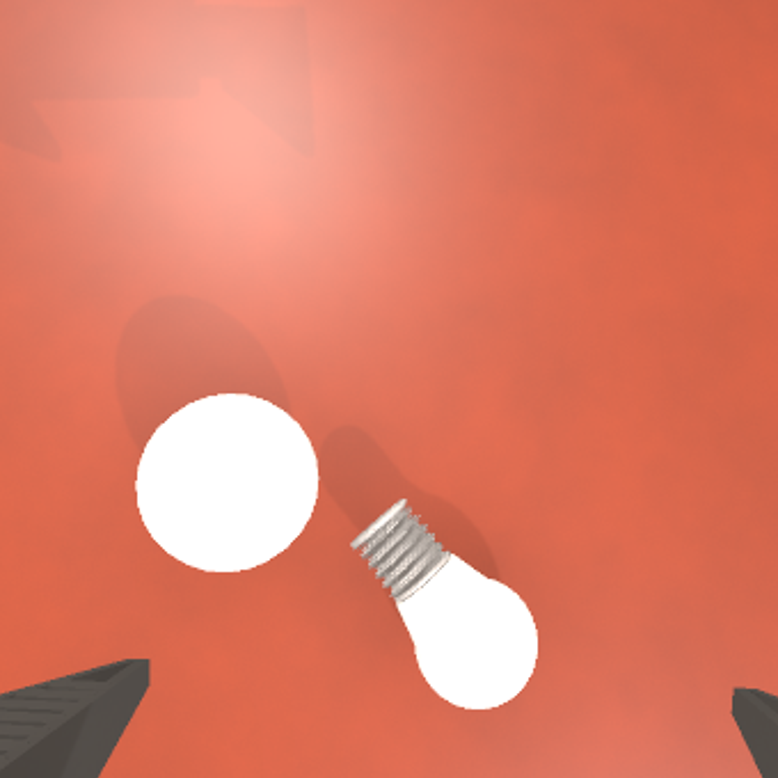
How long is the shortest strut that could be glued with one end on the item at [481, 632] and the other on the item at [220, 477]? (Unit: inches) 0.7
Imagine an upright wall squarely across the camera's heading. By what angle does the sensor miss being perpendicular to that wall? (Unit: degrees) 7
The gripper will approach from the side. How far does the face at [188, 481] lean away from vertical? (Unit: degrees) 78
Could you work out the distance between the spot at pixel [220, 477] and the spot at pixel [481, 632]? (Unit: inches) 3.8
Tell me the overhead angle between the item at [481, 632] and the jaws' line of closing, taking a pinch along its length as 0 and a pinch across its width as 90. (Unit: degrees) 47
